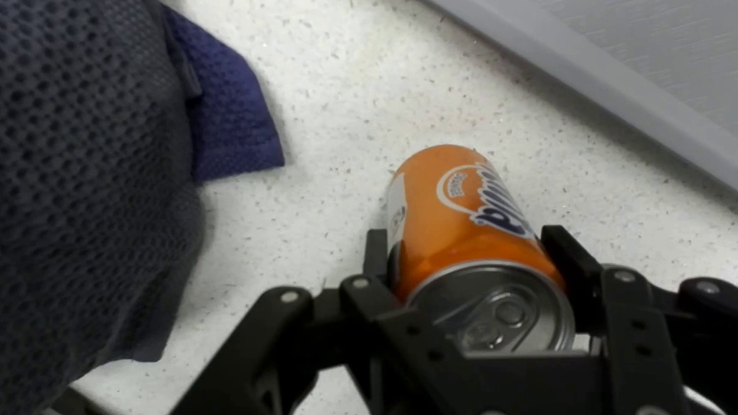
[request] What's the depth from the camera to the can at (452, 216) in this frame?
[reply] Around 14.9cm.
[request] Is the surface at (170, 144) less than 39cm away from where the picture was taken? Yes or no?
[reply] Yes.
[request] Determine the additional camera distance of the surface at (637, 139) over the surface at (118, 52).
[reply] Around 4.8cm.
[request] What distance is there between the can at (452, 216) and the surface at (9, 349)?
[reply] Around 14.2cm.
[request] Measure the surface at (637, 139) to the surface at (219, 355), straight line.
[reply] Around 20.5cm.
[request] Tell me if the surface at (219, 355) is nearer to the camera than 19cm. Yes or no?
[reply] Yes.
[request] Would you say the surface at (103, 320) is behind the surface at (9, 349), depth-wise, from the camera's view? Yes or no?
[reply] Yes.
